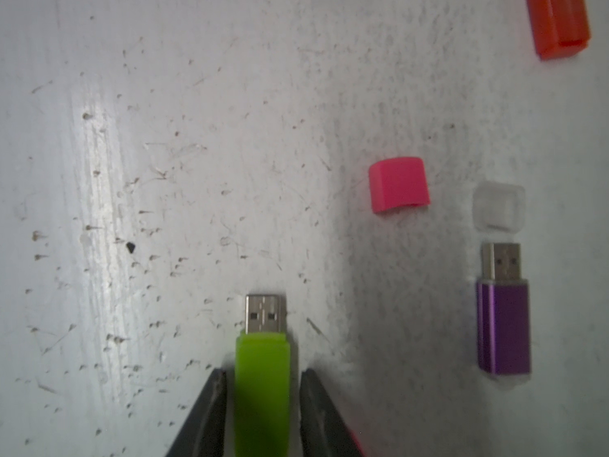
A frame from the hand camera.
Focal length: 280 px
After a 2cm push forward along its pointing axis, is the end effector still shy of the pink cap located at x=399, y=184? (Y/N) Y
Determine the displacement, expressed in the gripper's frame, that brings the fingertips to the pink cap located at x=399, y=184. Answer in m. right by 0.048m / up by 0.057m / forward by 0.032m
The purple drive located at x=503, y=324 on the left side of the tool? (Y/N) N
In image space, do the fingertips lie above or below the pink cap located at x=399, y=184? below
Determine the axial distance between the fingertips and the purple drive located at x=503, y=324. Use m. 0.013m
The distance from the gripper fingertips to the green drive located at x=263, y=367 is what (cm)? 1.0cm
